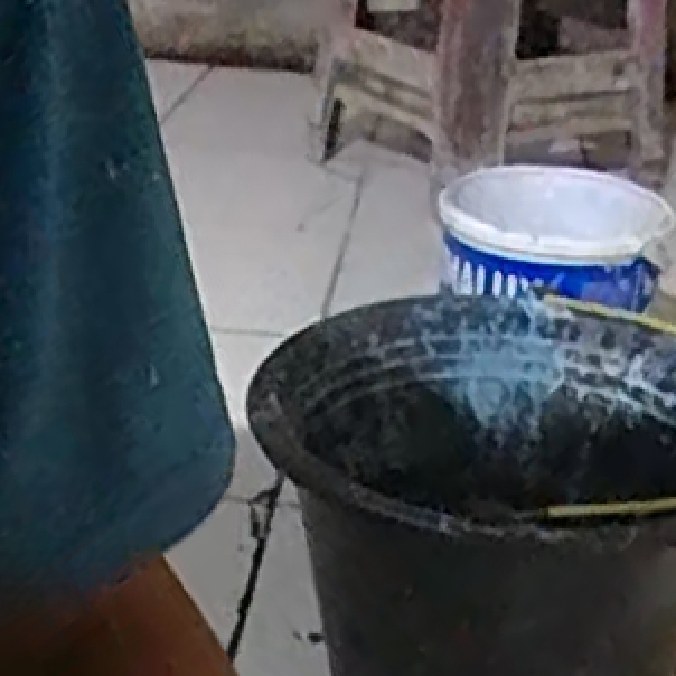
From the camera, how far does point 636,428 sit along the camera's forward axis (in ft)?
2.84

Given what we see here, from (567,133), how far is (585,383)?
1096 millimetres

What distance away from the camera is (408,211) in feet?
5.65

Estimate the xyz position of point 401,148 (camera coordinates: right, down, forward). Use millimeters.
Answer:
(86, -255, 1807)

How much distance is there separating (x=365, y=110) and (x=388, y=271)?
0.22m

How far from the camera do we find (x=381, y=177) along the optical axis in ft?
5.80

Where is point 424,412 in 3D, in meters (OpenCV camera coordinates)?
(0.058, 0.051, 0.897)

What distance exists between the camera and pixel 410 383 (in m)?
0.90

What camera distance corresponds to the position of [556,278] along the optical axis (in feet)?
3.27

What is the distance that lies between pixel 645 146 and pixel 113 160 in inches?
60.07

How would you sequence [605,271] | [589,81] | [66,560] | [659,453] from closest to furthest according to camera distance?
1. [66,560]
2. [659,453]
3. [605,271]
4. [589,81]

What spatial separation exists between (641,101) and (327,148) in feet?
1.39

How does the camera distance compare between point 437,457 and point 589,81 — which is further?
point 589,81

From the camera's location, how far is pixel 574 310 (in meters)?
0.88

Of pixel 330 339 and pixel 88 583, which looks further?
pixel 330 339

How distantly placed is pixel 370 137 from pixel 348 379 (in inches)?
39.22

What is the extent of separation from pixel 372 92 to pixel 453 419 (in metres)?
0.89

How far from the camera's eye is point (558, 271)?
3.274ft

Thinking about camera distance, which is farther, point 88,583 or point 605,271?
point 605,271

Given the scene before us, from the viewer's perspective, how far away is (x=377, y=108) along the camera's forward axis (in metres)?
1.71

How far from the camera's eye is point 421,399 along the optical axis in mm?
898

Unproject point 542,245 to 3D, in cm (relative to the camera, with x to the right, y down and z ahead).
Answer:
(15.7, -7.1, 102.4)

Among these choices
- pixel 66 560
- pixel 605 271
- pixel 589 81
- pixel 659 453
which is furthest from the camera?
pixel 589 81
